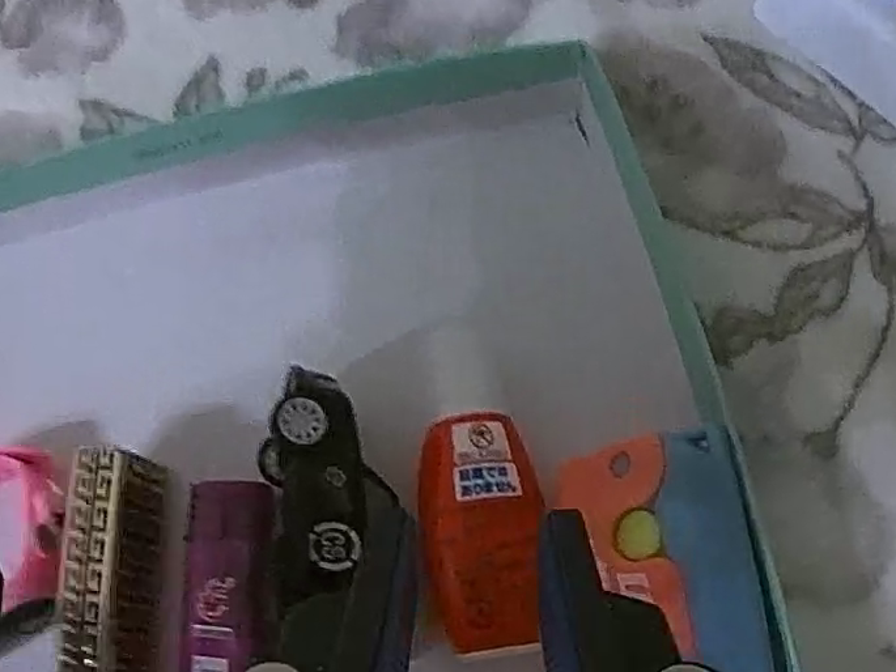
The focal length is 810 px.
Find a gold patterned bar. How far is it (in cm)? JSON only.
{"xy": [105, 574], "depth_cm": 16.3}
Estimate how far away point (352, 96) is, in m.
0.21
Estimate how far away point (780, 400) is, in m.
0.20
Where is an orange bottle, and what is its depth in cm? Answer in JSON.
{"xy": [480, 531], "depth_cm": 16.4}
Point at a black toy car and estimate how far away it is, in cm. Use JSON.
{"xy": [321, 490], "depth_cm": 15.9}
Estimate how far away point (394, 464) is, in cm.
19.1
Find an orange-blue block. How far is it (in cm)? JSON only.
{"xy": [649, 524], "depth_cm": 15.5}
